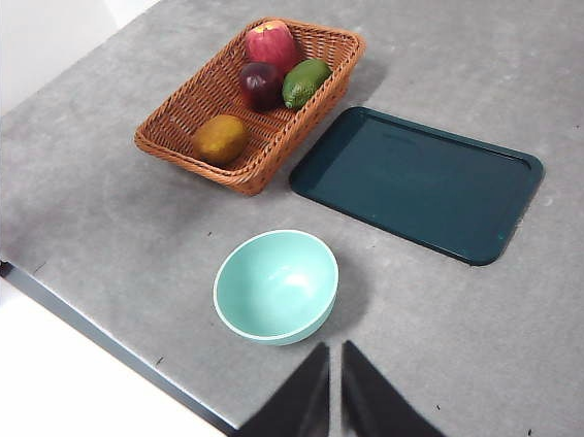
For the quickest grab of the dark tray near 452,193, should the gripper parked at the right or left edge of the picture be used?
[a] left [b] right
[b] right
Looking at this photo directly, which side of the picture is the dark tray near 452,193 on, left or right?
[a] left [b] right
[b] right
